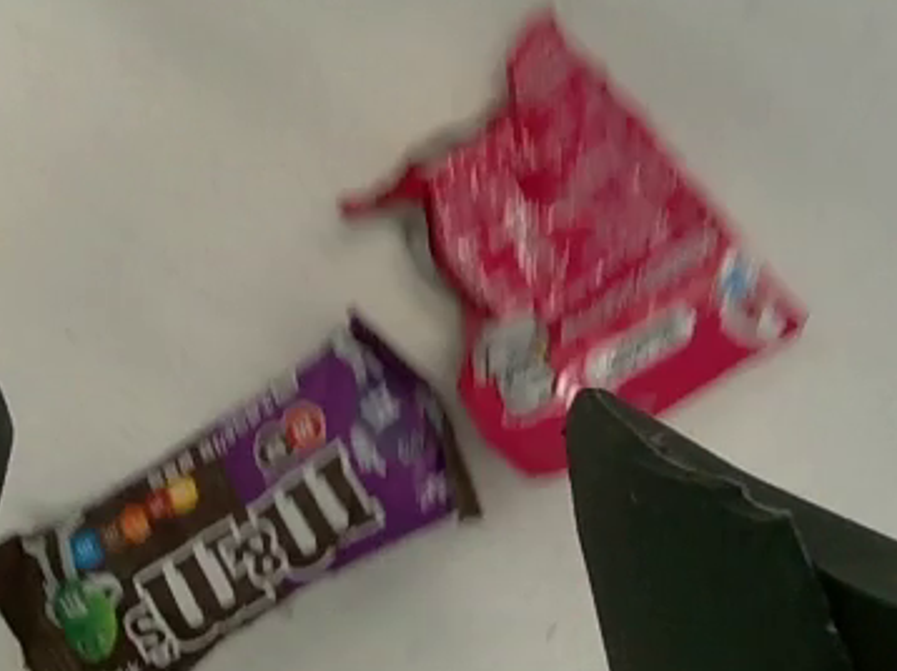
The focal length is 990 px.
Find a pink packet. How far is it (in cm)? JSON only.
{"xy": [602, 264], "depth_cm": 24.5}
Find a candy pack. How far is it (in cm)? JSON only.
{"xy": [239, 552], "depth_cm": 24.2}
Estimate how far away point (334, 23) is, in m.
0.266
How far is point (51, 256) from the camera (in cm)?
27.4
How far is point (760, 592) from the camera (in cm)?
8.5
